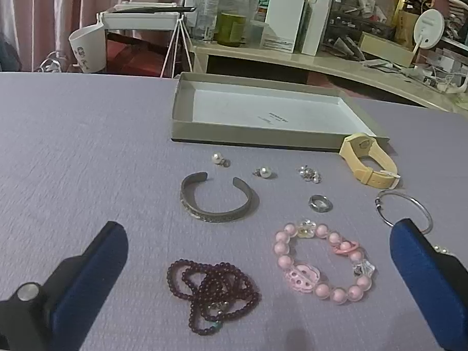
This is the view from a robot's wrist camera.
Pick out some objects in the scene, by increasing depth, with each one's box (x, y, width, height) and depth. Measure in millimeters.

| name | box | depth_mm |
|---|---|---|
| dark red bead bracelet | [167, 259, 92, 77] | 200 |
| pink bead bracelet | [273, 219, 102, 85] | 218 |
| silver bangle | [180, 172, 75, 51] | 285 |
| silver ring | [309, 195, 24, 18] | 312 |
| yellow watch | [339, 133, 61, 56] | 391 |
| white rectangular tray | [172, 73, 216, 78] | 466 |
| white paper cup | [69, 23, 38, 50] | 655 |
| green glass jar | [215, 12, 31, 35] | 871 |

